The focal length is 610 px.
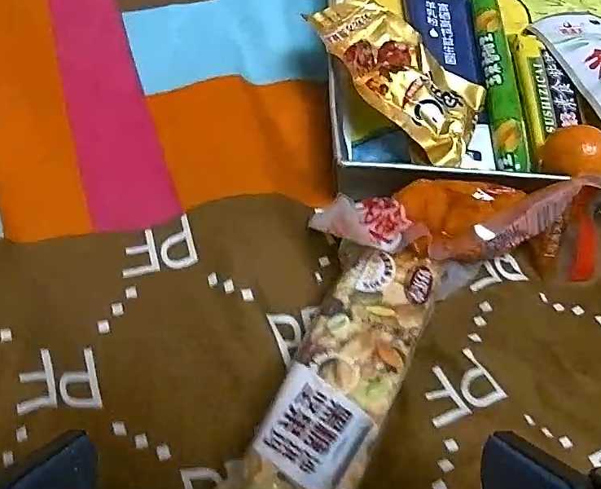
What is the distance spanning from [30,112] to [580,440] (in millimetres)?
282

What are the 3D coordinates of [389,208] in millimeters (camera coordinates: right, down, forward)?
(34, -14, 230)

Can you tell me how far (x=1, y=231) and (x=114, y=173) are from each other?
2.35 inches

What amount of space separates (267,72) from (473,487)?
0.744 feet

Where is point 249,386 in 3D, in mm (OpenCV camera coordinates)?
(-19, 52, 217)

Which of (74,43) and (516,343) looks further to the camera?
(74,43)

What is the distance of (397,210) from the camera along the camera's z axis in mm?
227

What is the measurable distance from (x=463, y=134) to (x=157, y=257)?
0.498 feet

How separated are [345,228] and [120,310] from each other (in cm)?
9.4

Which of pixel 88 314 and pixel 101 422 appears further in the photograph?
pixel 88 314

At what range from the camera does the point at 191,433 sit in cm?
20.1

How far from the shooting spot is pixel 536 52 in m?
0.312

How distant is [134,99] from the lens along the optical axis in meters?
0.289

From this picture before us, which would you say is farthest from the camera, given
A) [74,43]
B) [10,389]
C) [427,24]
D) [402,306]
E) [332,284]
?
[427,24]

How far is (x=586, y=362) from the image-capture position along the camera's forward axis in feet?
0.749

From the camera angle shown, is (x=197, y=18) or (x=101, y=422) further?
(x=197, y=18)

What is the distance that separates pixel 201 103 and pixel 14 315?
14.0 cm

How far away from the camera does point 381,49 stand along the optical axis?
0.290 meters

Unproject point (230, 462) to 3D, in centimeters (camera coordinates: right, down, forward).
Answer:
(-2.4, 7.4, 19.7)

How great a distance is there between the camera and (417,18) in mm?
328

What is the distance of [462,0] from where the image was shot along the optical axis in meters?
0.340

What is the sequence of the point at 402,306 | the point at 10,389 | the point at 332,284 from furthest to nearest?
the point at 332,284 > the point at 402,306 > the point at 10,389

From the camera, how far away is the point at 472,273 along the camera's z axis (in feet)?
0.820
